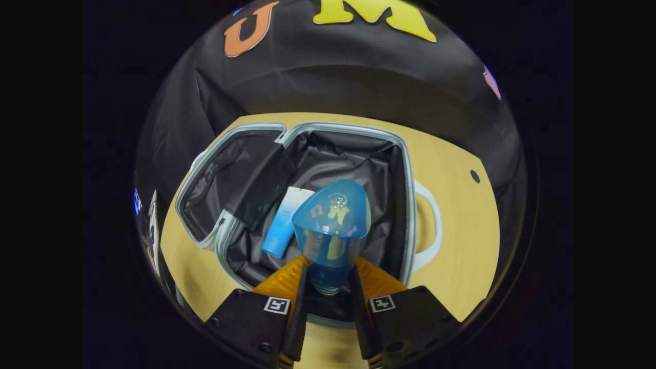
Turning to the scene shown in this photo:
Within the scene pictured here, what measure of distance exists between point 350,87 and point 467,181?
483mm

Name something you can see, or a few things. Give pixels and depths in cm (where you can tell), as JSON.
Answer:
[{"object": "tube", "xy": [284, 223]}, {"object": "open suitcase", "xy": [405, 169], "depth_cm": 23.8}, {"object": "blue bottle", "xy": [332, 225], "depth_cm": 7.7}]

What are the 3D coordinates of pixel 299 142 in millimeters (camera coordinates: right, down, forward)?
(-59, -145, 350)

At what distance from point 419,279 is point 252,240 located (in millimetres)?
285

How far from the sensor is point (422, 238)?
0.250 meters

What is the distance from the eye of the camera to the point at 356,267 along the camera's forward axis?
114mm

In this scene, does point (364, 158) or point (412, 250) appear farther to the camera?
point (364, 158)

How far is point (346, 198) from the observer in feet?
0.275

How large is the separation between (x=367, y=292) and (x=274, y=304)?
0.171 ft

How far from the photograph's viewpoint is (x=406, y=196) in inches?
8.31

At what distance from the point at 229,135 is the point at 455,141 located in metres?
0.750

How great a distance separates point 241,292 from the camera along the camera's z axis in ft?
0.229

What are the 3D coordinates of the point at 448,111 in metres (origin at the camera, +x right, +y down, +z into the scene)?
(0.425, -0.348, 0.388)

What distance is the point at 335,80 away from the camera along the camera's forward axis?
0.431 metres

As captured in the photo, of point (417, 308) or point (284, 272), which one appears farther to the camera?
point (284, 272)

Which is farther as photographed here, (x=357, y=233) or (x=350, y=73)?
(x=350, y=73)

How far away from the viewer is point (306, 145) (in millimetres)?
363

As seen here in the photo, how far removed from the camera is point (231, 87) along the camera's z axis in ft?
1.285
